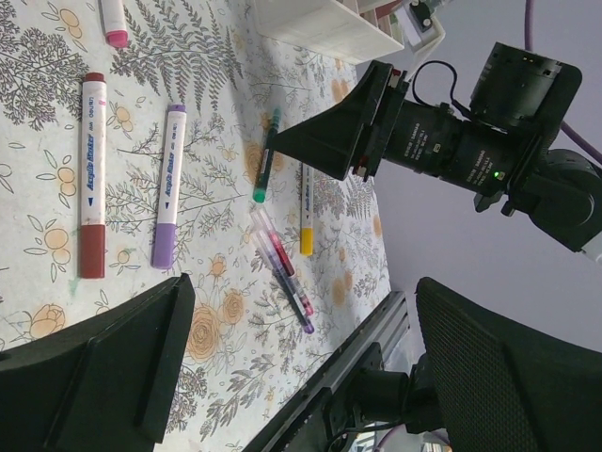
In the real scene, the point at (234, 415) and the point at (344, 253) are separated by 0.294 m, point to point.
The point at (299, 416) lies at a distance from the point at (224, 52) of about 0.368 m.
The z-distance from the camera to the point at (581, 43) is 0.624 m.
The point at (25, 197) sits 0.208 m from the camera.
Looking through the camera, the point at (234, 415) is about 0.328 m away.
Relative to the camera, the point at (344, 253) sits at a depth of 0.572 m.
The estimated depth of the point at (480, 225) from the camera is 0.738 m.
